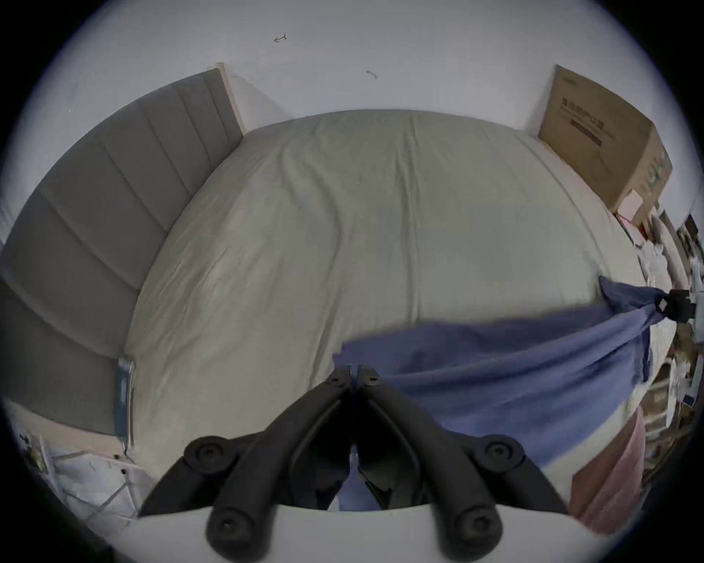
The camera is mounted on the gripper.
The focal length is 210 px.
From the lens, pixel (x=227, y=399) is about 19.1 cm away.
Relative to the camera, pixel (x=498, y=194) sits at a depth of 33.6 cm.
The direct distance between pixel (x=227, y=399) and pixel (x=240, y=390) works out to 2.3 cm.
The z-distance from the camera to pixel (x=246, y=149) is 57.0 cm.
Of pixel (x=372, y=351) and pixel (x=180, y=281), nearest the camera position is pixel (x=372, y=351).
Of pixel (x=517, y=292) and pixel (x=240, y=390), nearest the camera position is pixel (x=240, y=390).
From pixel (x=372, y=351) to pixel (x=498, y=194) it is 39.7 cm.
